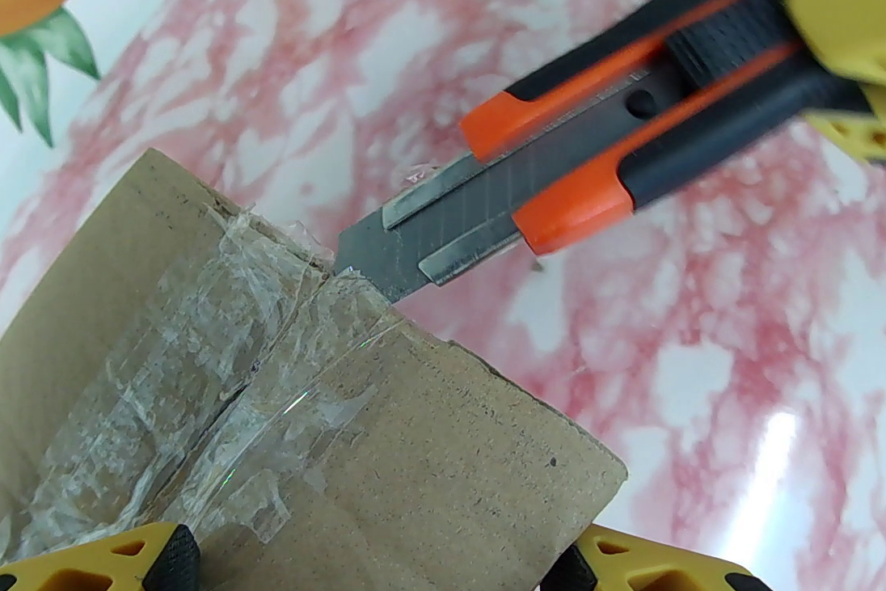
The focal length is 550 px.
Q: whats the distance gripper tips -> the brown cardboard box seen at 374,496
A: about 0.016 m
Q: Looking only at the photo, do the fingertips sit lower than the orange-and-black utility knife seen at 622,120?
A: yes
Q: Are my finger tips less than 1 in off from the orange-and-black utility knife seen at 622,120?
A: no
